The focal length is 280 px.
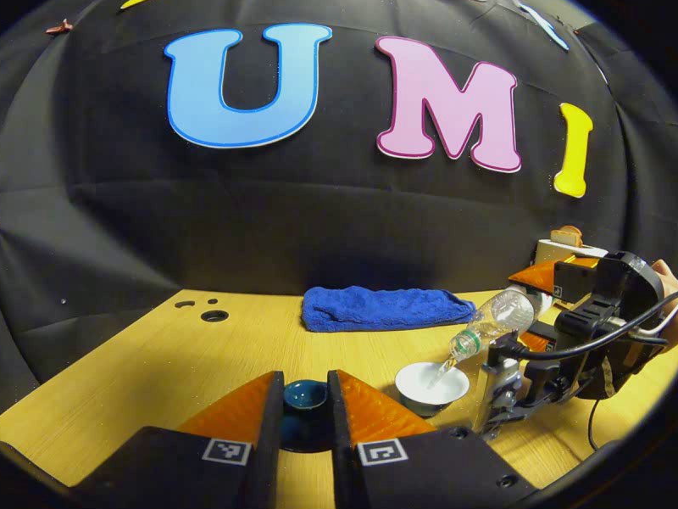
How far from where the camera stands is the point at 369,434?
8.0cm

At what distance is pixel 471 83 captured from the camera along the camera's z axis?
1.388 feet

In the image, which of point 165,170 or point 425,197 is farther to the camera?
point 425,197

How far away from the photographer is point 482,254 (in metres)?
0.593

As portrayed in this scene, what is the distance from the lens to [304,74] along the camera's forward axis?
1.276 feet

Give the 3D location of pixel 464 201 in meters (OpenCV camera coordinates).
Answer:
(0.276, -0.126, 0.534)

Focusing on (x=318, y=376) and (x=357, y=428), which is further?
(x=318, y=376)

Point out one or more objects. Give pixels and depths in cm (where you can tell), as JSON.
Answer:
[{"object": "dark teacup lid", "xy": [305, 400], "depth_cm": 11.6}, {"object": "white teacup", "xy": [436, 393]}, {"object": "desk", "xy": [163, 362], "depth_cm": 29.1}]

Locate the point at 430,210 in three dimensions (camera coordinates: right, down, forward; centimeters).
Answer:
(19.4, -10.1, 53.7)

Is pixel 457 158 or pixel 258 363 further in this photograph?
pixel 457 158

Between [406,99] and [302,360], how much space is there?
0.545 meters

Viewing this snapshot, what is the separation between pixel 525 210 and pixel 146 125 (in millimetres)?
870

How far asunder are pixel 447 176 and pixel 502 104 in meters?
0.262

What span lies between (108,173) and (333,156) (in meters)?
0.473

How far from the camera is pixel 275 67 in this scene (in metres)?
0.374

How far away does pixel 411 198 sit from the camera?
20.56 inches

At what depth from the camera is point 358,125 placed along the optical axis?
1.479ft

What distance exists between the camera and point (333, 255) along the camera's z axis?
0.564 m
